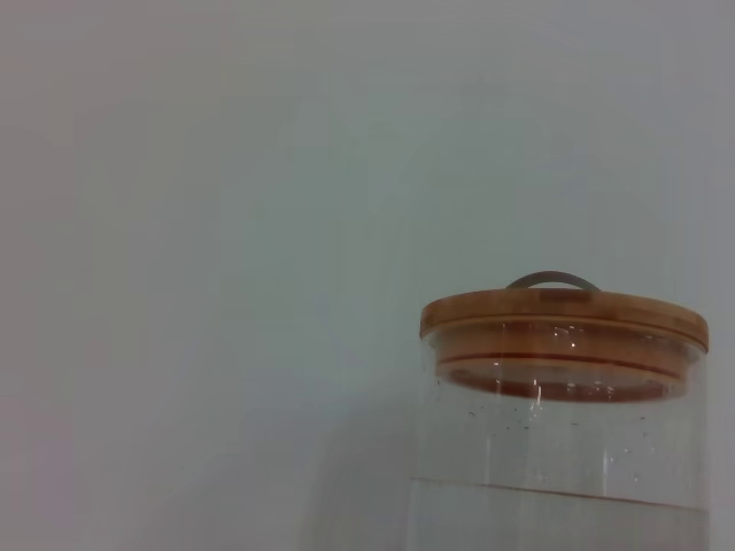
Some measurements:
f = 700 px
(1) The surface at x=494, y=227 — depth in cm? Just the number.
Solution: 50.0
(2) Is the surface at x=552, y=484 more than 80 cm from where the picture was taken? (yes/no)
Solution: no
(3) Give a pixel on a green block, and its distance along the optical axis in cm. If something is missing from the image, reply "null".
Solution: null
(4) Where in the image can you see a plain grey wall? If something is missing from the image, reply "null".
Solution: x=231, y=172
